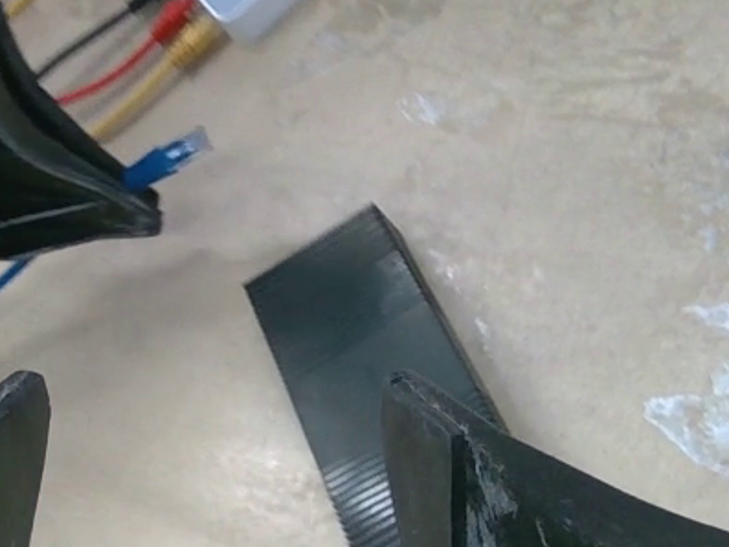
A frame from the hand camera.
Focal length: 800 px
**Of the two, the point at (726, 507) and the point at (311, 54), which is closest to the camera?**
point at (726, 507)

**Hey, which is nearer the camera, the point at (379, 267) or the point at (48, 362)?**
point at (379, 267)

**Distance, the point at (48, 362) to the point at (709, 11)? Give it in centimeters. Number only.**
33.6

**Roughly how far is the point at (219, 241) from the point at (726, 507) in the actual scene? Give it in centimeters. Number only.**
23.4

